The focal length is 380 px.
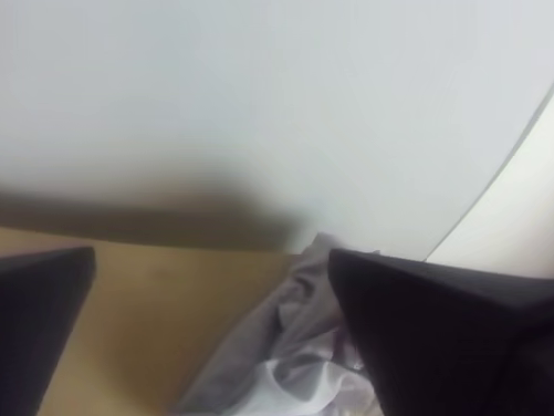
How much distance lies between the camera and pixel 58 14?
0.318 meters

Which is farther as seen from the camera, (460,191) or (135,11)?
(460,191)

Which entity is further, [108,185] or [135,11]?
[108,185]

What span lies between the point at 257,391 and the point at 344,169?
383mm

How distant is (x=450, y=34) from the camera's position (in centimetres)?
42.8

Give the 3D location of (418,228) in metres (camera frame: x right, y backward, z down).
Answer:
(0.301, -0.769, 0.049)

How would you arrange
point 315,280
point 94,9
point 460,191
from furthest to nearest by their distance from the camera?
1. point 460,191
2. point 315,280
3. point 94,9

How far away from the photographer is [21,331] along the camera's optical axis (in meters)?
0.063

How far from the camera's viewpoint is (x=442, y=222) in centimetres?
77.3

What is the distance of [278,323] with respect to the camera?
40.6cm

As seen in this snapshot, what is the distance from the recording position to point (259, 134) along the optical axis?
19.83 inches

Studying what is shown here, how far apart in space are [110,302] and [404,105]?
460 mm

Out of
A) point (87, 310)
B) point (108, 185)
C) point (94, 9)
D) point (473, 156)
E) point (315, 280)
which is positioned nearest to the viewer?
point (94, 9)

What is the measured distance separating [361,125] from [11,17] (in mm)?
474

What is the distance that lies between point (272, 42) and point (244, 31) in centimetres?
3.6

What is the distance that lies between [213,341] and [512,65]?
57.1cm

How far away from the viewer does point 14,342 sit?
60 millimetres

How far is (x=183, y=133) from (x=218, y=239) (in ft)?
0.802

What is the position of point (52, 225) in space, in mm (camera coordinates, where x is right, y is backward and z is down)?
(-379, -568, 39)

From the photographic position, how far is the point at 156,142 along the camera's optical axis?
18.95 inches

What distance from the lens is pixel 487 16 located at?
410 millimetres

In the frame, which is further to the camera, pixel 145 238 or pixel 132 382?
pixel 145 238

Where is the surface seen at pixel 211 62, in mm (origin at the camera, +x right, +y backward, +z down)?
(-72, -409, -166)
